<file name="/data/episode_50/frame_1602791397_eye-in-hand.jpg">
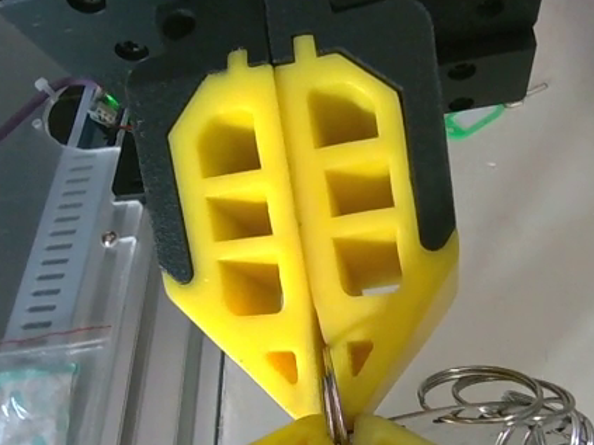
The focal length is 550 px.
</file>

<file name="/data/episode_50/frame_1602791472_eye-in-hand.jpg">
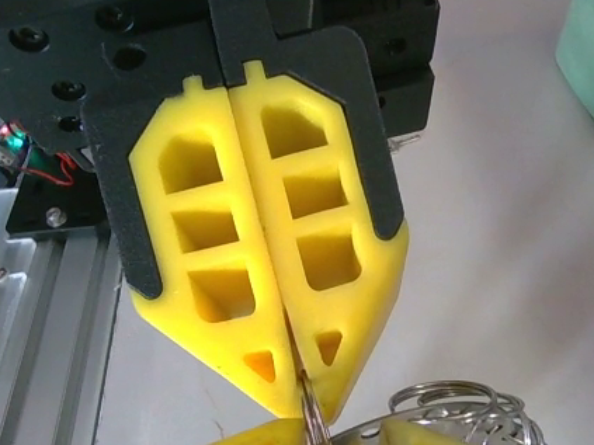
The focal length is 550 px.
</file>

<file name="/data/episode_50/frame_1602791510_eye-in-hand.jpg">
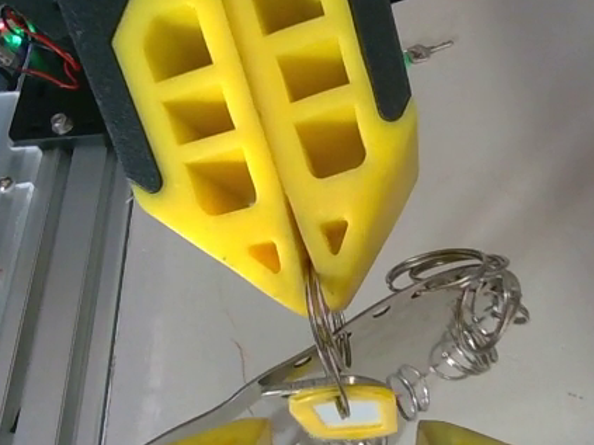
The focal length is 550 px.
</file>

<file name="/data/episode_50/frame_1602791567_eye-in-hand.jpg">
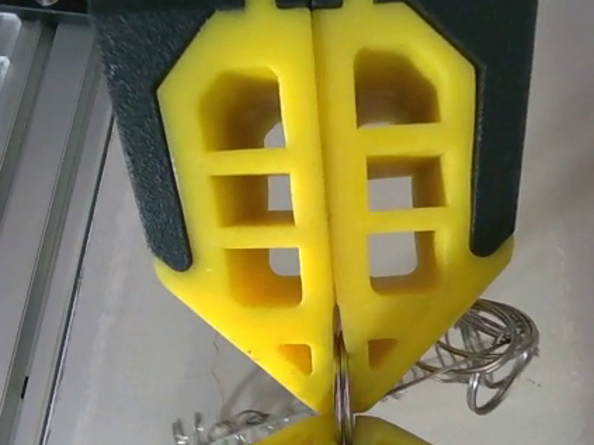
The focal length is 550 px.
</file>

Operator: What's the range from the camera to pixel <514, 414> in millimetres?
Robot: 255 millimeters
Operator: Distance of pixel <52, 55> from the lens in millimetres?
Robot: 324 millimeters
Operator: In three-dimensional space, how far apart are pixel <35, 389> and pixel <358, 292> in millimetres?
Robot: 228 millimeters
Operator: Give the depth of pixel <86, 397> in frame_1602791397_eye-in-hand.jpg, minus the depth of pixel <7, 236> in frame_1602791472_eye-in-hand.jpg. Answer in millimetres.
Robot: -99 millimeters
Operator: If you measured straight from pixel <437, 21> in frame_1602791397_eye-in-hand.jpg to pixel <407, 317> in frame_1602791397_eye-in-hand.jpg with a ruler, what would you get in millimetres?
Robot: 68 millimeters
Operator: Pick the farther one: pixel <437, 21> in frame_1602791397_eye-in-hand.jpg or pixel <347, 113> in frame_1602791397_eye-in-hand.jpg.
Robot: pixel <437, 21> in frame_1602791397_eye-in-hand.jpg
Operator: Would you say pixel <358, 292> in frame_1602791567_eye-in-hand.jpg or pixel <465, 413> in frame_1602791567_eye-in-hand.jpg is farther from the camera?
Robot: pixel <465, 413> in frame_1602791567_eye-in-hand.jpg
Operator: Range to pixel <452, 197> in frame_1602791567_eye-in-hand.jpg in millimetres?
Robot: 75 millimeters
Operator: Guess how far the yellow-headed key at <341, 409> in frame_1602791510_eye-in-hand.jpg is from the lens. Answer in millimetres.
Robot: 104 millimeters
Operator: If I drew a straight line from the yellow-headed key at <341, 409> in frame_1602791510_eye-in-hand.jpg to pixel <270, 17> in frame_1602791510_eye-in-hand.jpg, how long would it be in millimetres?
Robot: 72 millimeters
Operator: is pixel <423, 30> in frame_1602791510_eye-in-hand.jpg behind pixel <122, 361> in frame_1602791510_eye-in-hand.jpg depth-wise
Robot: yes
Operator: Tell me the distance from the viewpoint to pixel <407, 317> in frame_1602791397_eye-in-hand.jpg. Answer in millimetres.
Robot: 90 millimeters
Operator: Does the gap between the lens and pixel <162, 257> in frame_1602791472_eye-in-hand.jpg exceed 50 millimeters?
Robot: yes
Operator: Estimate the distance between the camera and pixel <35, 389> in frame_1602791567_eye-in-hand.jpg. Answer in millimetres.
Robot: 257 millimeters
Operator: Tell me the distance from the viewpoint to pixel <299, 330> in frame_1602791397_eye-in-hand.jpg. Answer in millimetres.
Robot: 93 millimeters
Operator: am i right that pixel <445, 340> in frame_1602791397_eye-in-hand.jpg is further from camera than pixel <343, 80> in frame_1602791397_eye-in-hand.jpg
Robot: yes
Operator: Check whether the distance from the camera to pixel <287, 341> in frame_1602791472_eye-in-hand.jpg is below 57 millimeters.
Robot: no
